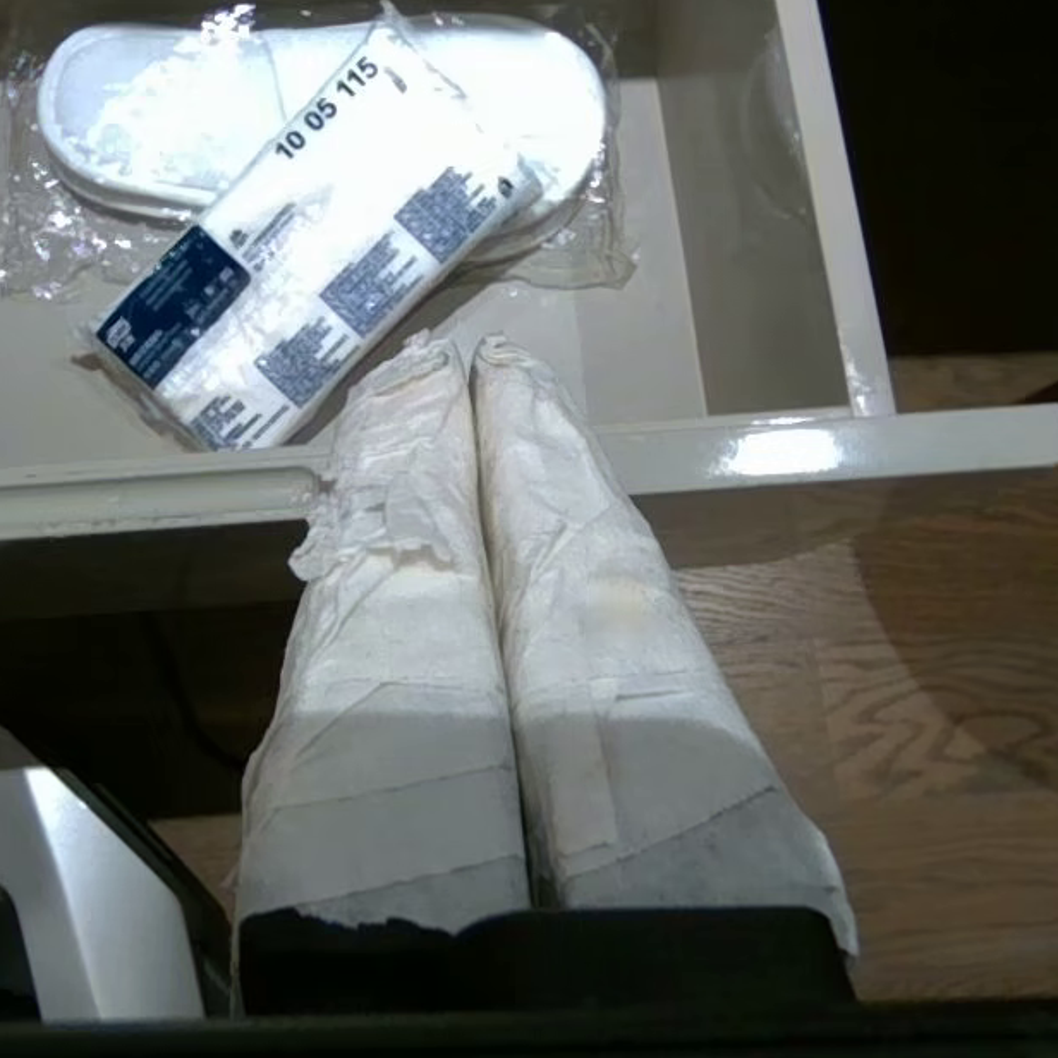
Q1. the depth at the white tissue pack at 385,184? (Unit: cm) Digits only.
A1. 48.4

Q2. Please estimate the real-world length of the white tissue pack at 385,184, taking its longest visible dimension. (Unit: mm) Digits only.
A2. 196

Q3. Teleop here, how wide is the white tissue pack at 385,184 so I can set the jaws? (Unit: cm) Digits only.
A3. 9.5

